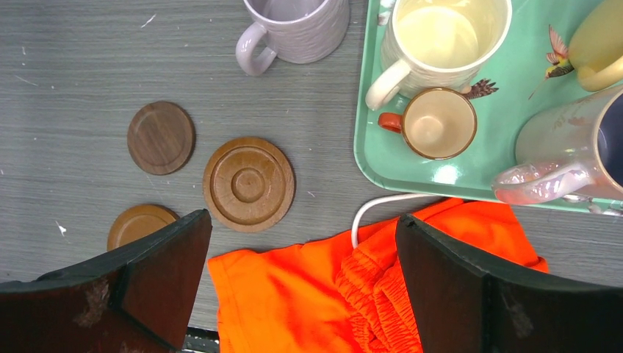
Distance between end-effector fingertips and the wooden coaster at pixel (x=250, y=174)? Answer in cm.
The wooden coaster at pixel (x=250, y=174) is 22.8 centimetres away.
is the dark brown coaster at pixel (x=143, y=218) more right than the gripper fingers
No.
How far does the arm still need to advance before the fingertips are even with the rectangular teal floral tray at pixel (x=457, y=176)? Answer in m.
Still 0.134 metres.
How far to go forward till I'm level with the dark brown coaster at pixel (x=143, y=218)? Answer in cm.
13.1 centimetres.
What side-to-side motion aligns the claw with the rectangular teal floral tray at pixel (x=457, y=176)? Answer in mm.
It comes to 161 millimetres to the right.
